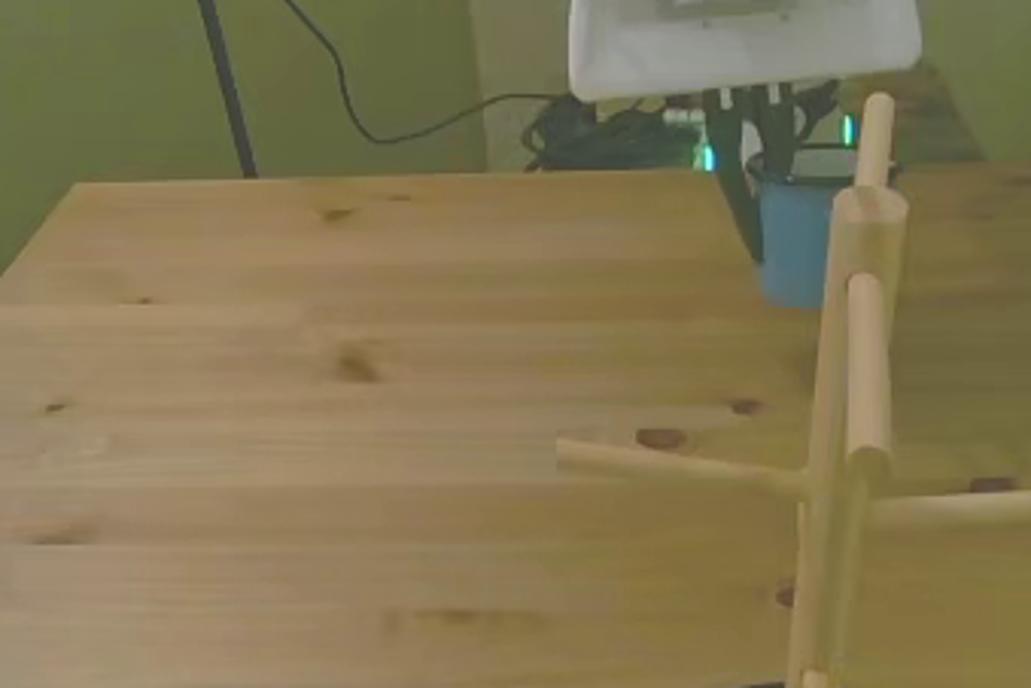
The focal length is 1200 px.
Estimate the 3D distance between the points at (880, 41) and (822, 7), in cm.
3.7
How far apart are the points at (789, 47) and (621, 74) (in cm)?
9.4
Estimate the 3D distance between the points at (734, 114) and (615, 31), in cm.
8.1
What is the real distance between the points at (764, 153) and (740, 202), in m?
0.031
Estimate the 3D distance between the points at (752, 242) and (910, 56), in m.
0.135
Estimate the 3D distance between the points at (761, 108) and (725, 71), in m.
0.030
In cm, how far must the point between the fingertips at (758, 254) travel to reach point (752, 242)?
1.5
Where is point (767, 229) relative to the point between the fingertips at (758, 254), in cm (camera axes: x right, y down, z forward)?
0.4, -1.4, -1.2
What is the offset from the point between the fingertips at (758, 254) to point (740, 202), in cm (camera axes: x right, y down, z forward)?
-1.2, -2.9, -1.4
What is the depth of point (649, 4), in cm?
66.3
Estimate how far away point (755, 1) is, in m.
0.664
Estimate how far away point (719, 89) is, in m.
0.673
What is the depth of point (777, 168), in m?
0.678
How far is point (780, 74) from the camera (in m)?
0.666
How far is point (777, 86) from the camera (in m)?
0.673
